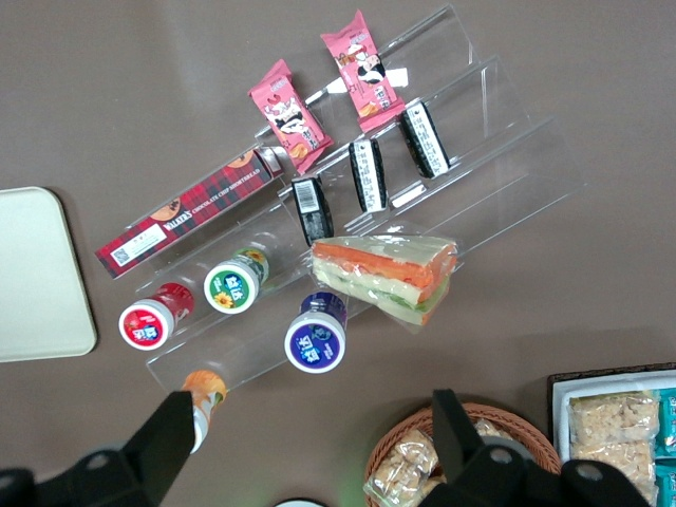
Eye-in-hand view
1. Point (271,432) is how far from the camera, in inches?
Approximately 26.0 in.
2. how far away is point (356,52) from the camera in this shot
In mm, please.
Around 459 mm.
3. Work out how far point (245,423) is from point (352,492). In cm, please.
About 21.6 cm.
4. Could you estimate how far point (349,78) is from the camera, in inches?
Its depth is about 18.4 in.
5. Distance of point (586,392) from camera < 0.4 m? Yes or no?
No.
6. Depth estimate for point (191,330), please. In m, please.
Depth: 0.617 m.
